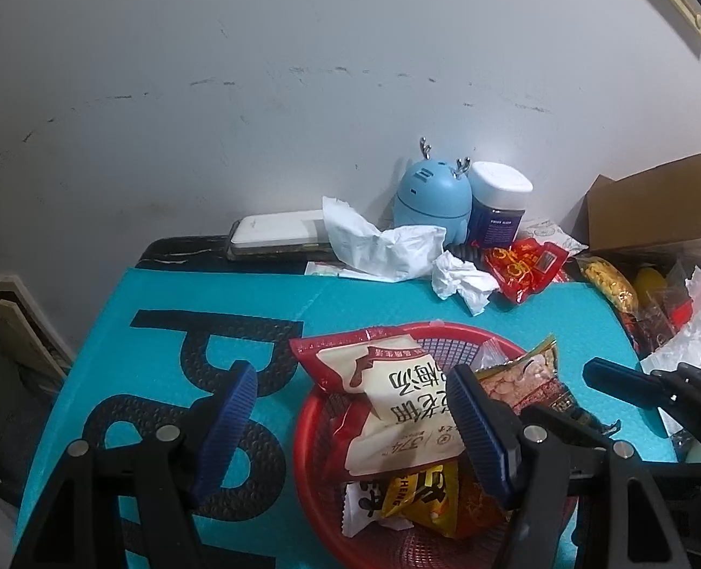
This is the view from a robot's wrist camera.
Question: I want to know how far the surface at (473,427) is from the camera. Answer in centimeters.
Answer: roughly 8.6 cm

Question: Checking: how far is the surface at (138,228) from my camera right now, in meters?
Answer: roughly 0.396 m

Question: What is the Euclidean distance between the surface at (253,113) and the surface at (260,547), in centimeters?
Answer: roughly 38.6 cm

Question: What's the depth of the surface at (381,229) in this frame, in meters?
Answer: roughly 0.414 m

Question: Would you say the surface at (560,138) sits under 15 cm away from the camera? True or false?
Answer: false

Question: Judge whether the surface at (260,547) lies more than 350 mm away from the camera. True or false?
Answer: false

